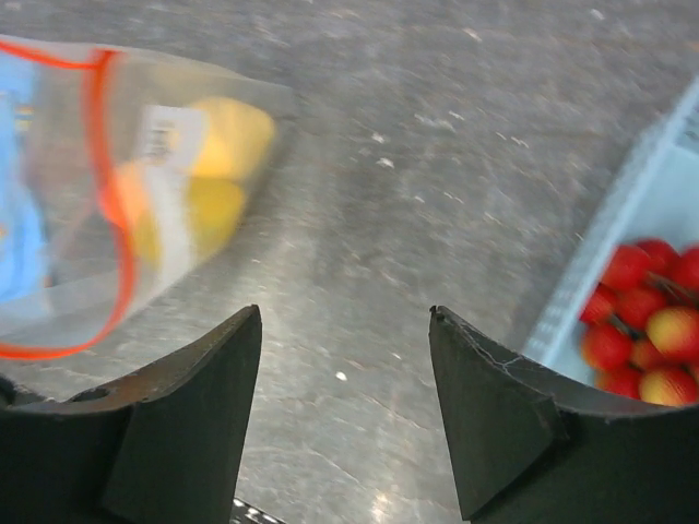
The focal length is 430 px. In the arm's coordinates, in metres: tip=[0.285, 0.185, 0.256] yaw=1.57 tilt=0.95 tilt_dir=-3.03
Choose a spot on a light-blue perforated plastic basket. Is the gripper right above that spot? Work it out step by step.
Light-blue perforated plastic basket: at (651, 201)
Where the gripper would land: (386, 296)
Offset right in the picture ≈ 0.229 m
Offset up in the picture ≈ 0.082 m
Picture right, in the arm's axes = (cos(yaw), sin(yaw)) = (cos(1.57), sin(1.57)) = (0.001, 1.000)
Picture up, in the arm's axes = (-sin(yaw), cos(yaw)) = (-1.000, 0.001)
Move = offset right × picture right + offset up × picture up = 0.229 × (0.001, 1.000) + 0.082 × (-1.000, 0.001) = (-0.082, 0.229) m
Goal = tip + move = (0.285, 0.185) + (-0.082, 0.229) = (0.203, 0.414) m
Distance to move = √((-0.082)² + 0.229²) = 0.243 m
Lined up (within 0.02 m)? 0.243 ≥ 0.02, so no
